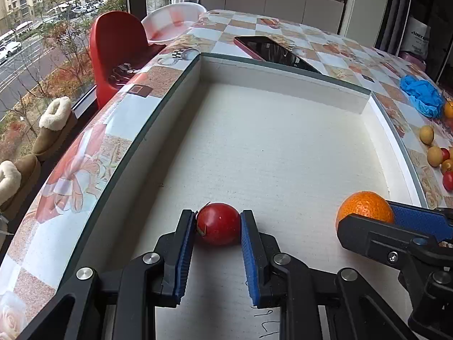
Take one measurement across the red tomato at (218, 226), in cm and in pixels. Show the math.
Actual size ≈ 2.4 cm
Edges: (218, 202), (218, 247)
Size in pixels = 247 - 202 = 45 px
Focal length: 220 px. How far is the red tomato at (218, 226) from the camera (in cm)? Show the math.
Depth = focal length * actual size / size in pixels = 220 * 2.4 / 45 = 11.7 cm
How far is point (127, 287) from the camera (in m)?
0.061
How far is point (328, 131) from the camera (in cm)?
20.0
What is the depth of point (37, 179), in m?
0.567
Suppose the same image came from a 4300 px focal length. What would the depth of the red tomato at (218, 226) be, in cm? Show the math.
Depth = focal length * actual size / size in pixels = 4300 * 2.4 / 45 = 229.3 cm
